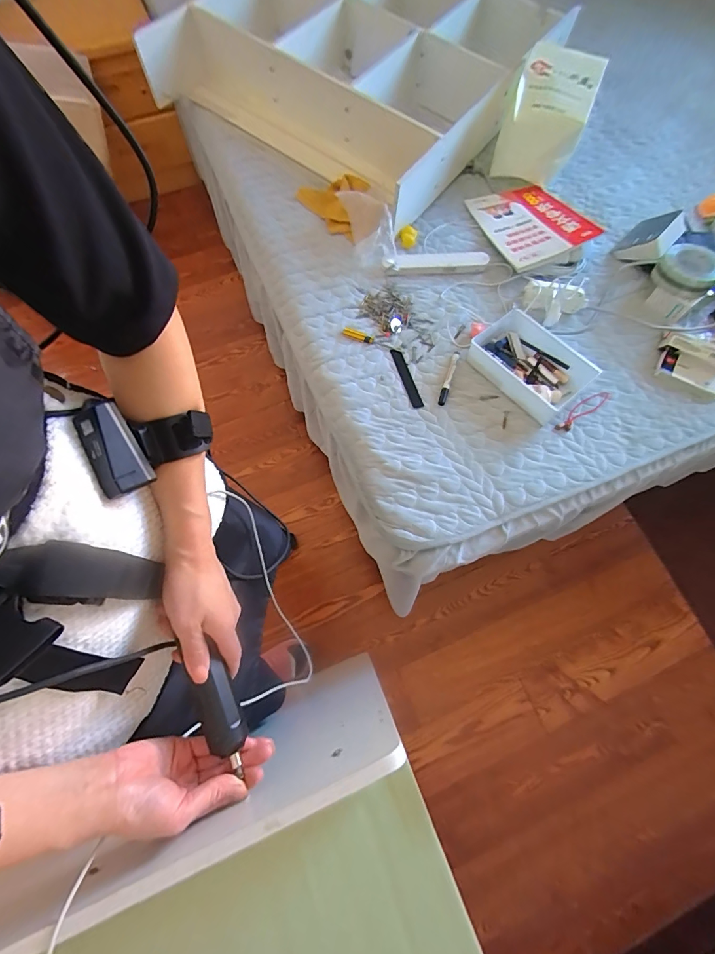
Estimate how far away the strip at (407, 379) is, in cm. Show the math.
Opposite edges: (394, 348), (419, 409)
Physical size parallel to the image plane ≈ 13.8 cm
Apparent size = √((419 - 394)² + (409 - 348)²) = 66 px
Focal length ≈ 390 px
Distance from the camera = focal length × physical size / apparent size = 390 × 13.8 / 66 = 81.5 cm
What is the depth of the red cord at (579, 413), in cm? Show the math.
Opposite edges: (555, 430), (607, 392)
Physical size parallel to the image plane ≈ 13.3 cm
Apparent size = √((607 - 555)² + (430 - 392)²) = 64 px
Distance from the camera = focal length × physical size / apparent size = 390 × 13.3 / 64 = 81.0 cm
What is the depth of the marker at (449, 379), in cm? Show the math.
Opposite edges: (456, 352), (440, 406)
Physical size parallel to the image plane ≈ 11.8 cm
Apparent size = √((456 - 440)² + (406 - 352)²) = 56 px
Distance from the camera = focal length × physical size / apparent size = 390 × 11.8 / 56 = 82.2 cm
